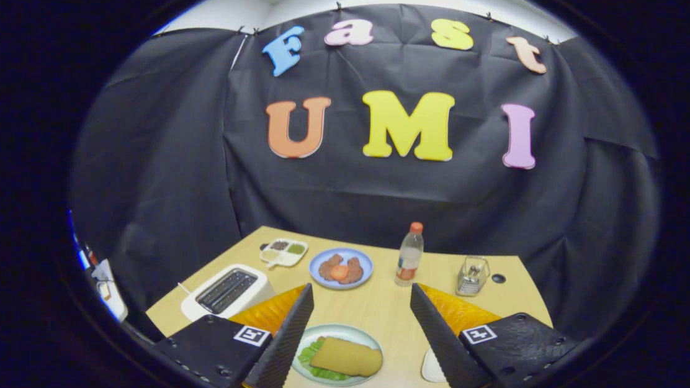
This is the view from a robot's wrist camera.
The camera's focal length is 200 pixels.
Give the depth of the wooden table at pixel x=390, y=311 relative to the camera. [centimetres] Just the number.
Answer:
42.3
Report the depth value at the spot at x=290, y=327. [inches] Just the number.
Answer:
3.2
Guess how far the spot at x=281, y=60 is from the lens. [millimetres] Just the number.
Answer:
766
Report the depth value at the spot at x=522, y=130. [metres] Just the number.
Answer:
0.508
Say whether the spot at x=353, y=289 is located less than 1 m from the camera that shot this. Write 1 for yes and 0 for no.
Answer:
1
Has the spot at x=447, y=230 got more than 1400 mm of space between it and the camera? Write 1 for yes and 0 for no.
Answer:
0
